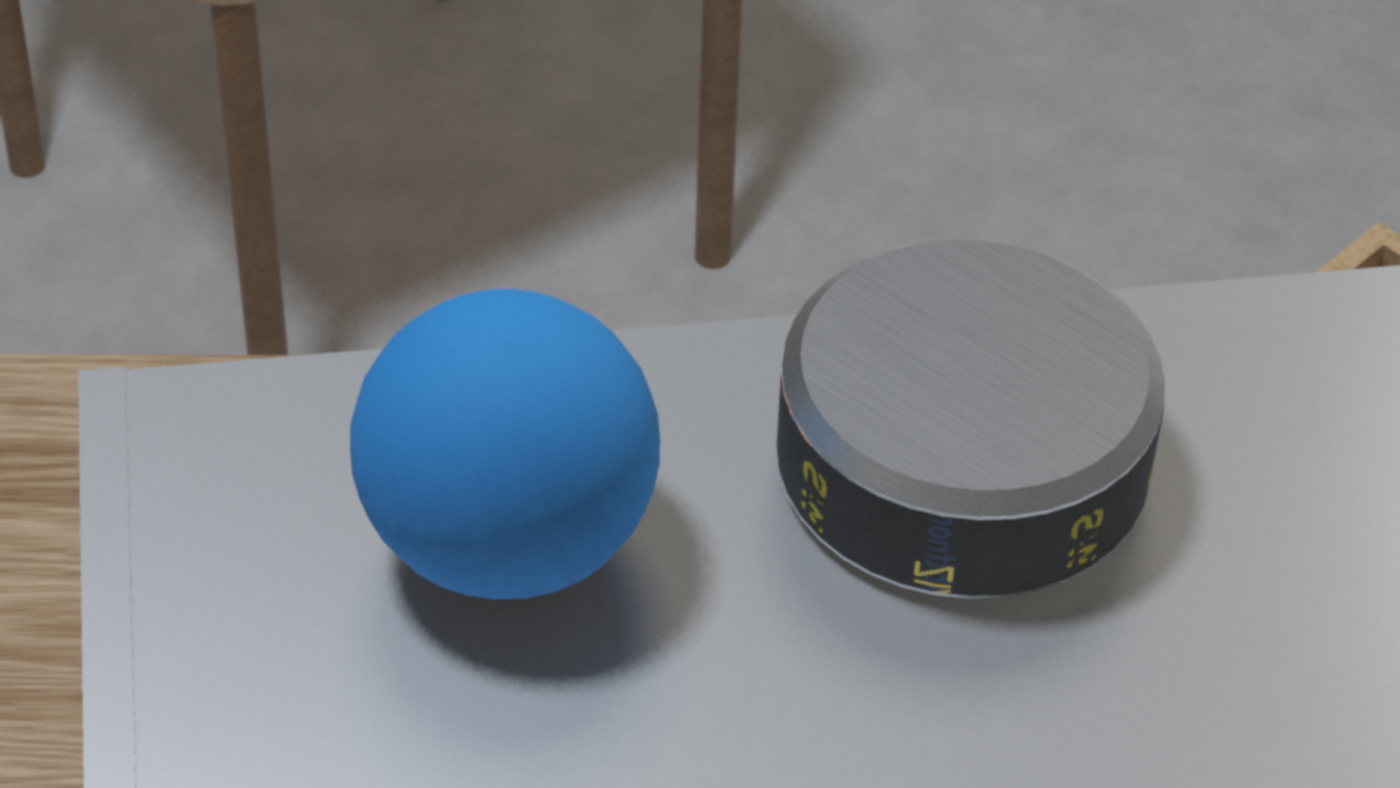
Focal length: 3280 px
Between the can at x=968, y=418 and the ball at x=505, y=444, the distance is 10.6 centimeters.
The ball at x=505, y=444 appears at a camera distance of 67.1 centimeters.
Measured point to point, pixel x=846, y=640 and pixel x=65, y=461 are 84.6 centimeters apart.
